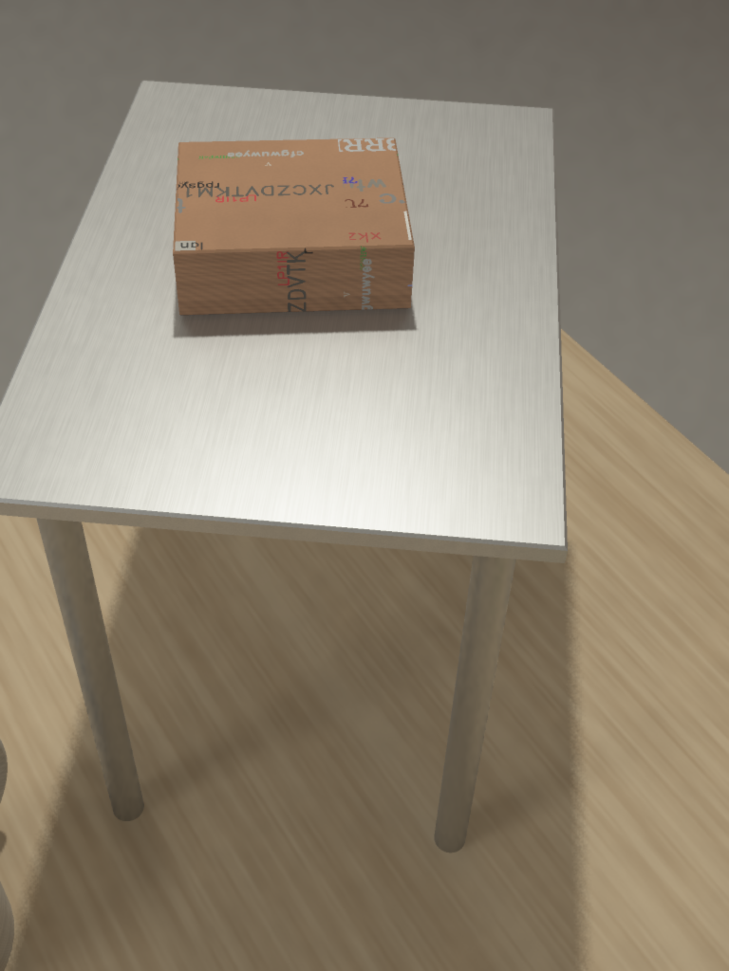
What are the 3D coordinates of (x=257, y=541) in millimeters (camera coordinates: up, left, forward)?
(-32, 60, 683)

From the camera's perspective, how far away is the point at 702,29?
2.75m

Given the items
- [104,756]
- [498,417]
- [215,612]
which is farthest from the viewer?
[215,612]

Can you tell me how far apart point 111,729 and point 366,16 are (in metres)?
2.53

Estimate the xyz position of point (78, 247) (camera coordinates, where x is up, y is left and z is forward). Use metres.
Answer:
(0.092, 0.110, 0.465)

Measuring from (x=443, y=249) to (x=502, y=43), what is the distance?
2.40 meters

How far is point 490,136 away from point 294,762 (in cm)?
30.7

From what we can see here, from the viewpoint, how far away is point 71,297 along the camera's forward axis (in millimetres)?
445

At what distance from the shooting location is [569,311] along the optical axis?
2.03m

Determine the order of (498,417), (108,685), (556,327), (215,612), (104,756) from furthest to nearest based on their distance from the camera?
1. (215,612)
2. (104,756)
3. (108,685)
4. (556,327)
5. (498,417)

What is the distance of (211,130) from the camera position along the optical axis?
526 mm

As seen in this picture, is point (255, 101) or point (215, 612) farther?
point (215, 612)

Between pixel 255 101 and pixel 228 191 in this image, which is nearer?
pixel 228 191

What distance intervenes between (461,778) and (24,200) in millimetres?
1946

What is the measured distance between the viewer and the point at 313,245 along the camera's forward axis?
0.42m

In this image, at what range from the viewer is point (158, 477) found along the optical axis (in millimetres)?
383

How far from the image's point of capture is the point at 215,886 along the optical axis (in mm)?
543

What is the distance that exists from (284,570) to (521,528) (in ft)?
1.03

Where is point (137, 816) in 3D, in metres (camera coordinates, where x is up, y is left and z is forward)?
(-0.155, 0.106, 0.564)

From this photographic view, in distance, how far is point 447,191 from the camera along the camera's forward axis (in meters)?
0.50

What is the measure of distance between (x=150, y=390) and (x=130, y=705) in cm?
24.7

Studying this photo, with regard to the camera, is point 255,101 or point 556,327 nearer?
point 556,327

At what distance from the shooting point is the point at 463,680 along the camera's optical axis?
1.505ft
